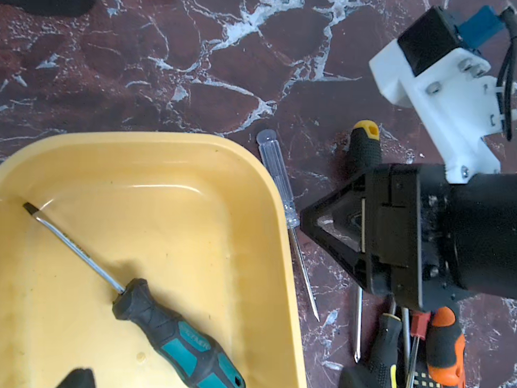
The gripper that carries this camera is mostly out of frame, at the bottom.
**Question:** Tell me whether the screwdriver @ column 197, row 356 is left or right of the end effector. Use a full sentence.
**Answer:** In this image, the screwdriver @ column 197, row 356 sits on the gripper's left.

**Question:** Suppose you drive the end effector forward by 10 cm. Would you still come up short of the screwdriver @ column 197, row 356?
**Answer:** No.

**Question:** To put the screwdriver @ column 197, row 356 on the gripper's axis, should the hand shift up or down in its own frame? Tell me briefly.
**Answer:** Shift down.

